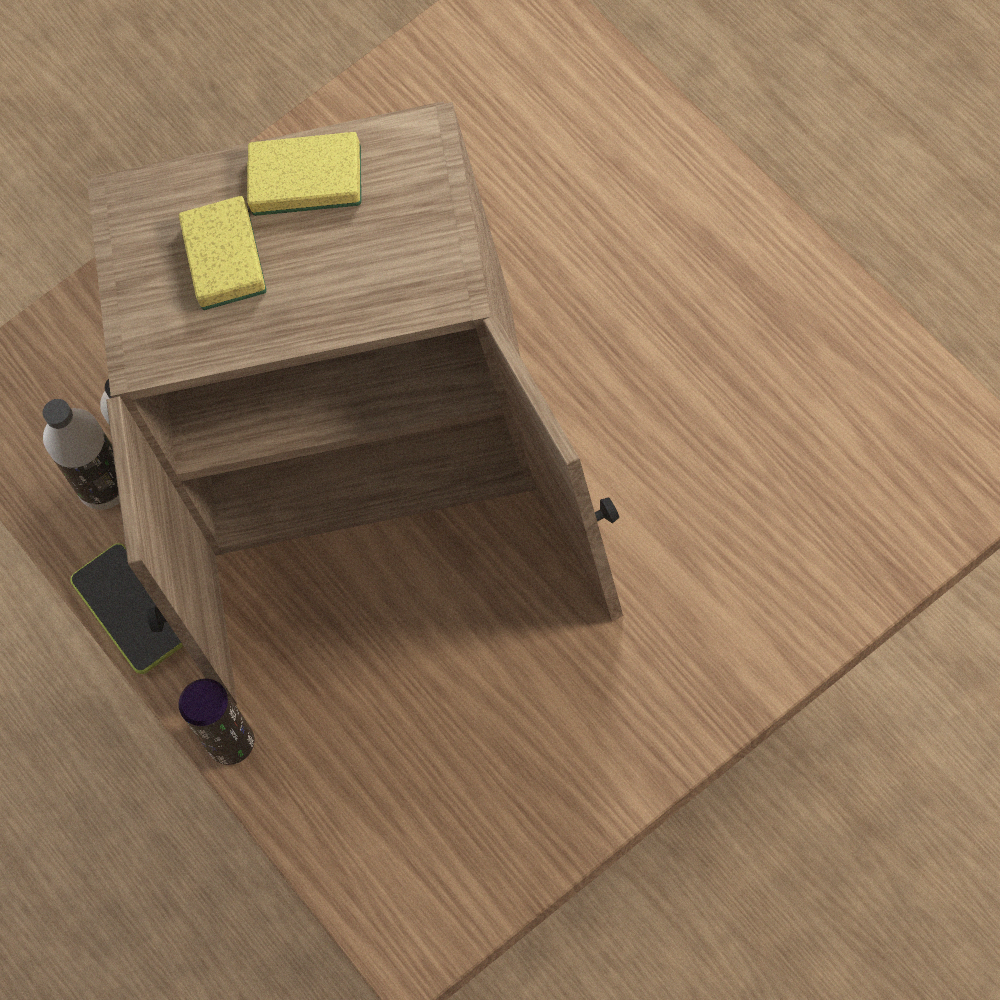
estimated depth of the sponge at pixel (222, 253)	2.80 meters
range to the spot at pixel (560, 522)	3.05 meters
farther from viewpoint the spot at pixel (416, 453) vs the spot at pixel (131, 715)	the spot at pixel (131, 715)
the can at pixel (216, 721) camera distance	2.93 meters
point-to-point distance the can at pixel (216, 721)–the phone at pixel (124, 609)	0.26 meters
the phone at pixel (124, 609) camera depth	3.13 meters
the spot at pixel (419, 416) depth	2.95 meters
